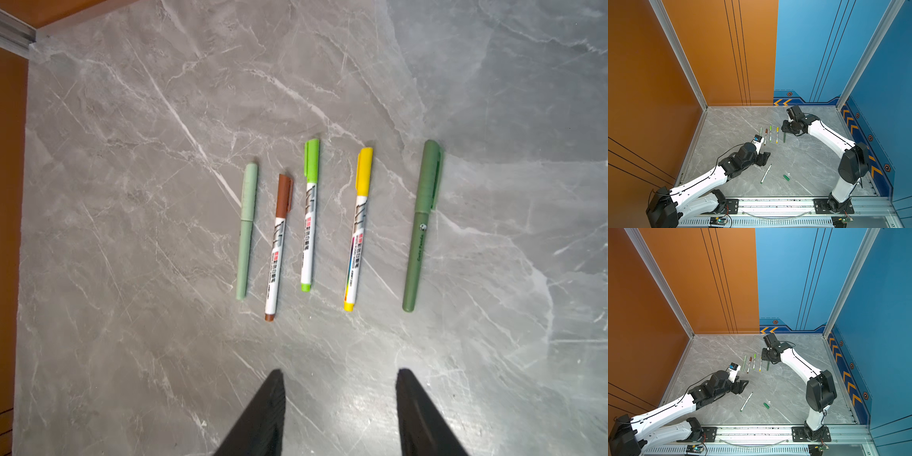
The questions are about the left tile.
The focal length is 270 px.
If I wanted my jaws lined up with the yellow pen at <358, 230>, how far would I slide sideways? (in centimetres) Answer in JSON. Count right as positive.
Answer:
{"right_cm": 1.4}
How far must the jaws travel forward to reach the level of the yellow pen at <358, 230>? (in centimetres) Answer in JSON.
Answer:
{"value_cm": 16.0}
